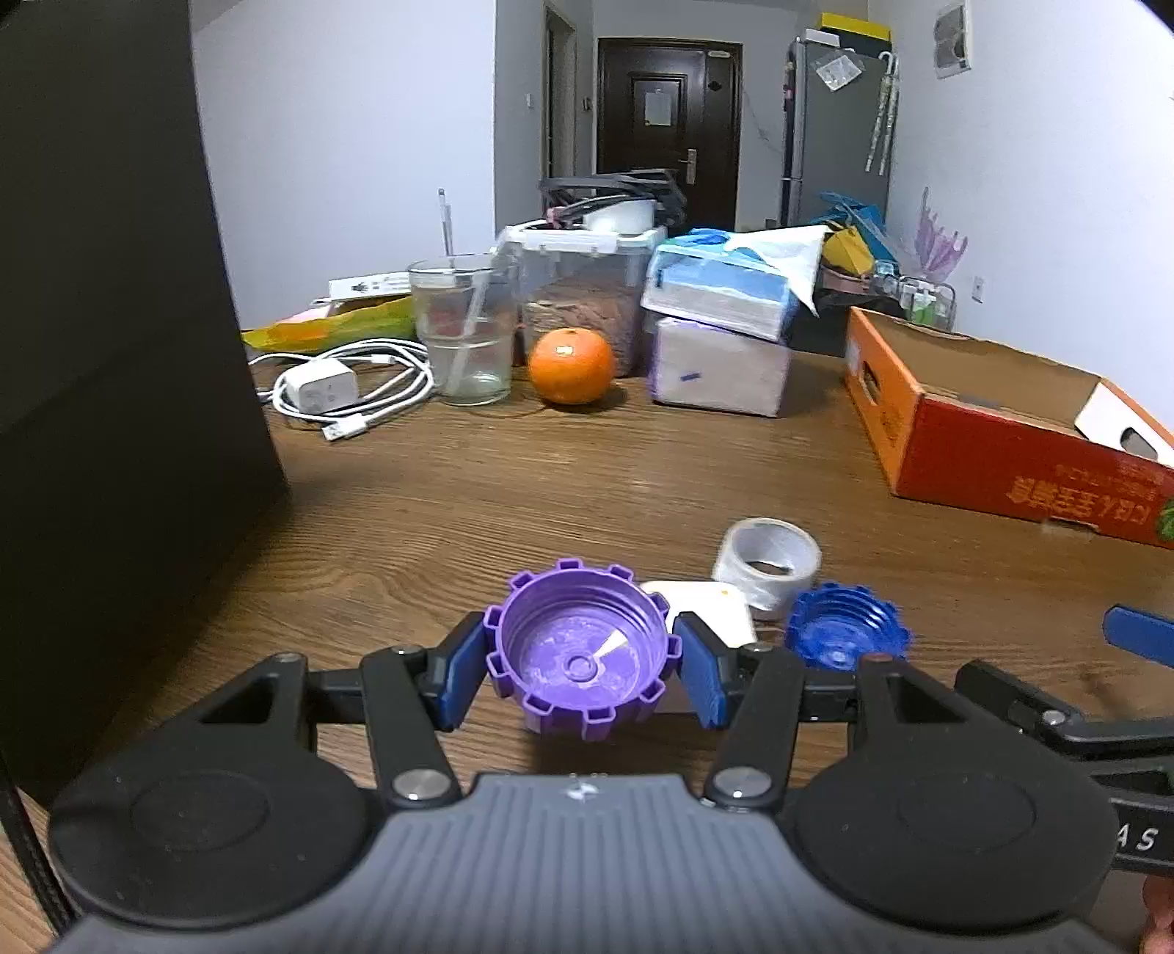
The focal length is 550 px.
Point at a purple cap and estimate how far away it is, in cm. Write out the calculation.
Location: (584, 649)
Opposite edges: (492, 636), (678, 664)
Span in pixels = sqrt((678 - 492)^2 + (664 - 636)^2) = 188 px
Physical span: about 4.8 cm
Distance = focal length * physical span / span in pixels = 550 * 4.8 / 188 = 14.0 cm
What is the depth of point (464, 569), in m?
0.263
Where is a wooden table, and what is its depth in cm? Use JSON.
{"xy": [513, 485], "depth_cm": 32.5}
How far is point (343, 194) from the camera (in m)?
2.416
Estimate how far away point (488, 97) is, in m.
2.081
